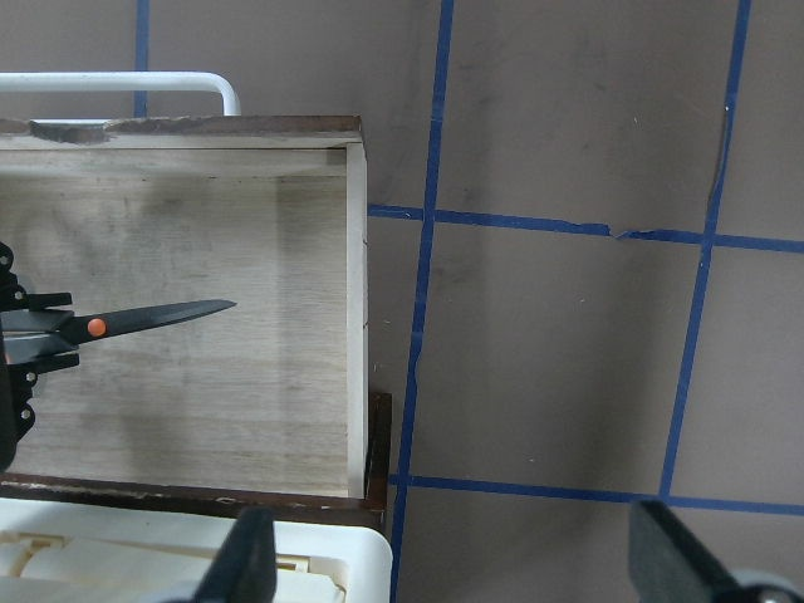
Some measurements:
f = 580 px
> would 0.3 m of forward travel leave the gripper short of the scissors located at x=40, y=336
Nope
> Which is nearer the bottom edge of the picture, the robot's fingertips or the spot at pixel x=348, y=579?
The spot at pixel x=348, y=579
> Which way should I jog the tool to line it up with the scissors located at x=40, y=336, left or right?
Left
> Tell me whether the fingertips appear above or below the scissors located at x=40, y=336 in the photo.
Below
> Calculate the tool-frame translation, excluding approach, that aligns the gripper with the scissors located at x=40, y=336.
0.210 m to the left, 0.025 m up
